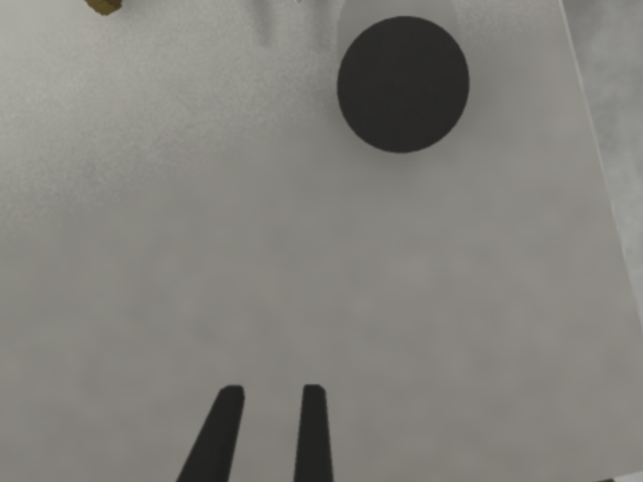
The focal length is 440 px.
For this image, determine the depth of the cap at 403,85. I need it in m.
0.156 metres, roughly.
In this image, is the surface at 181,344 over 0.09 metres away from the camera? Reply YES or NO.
YES
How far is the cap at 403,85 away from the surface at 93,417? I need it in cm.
The distance is about 23.5 centimetres.
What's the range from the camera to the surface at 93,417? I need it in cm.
The camera is 25.3 centimetres from the surface at 93,417.
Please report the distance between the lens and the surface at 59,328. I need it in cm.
Around 23.7 centimetres.
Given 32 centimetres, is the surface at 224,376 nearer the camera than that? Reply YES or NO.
YES
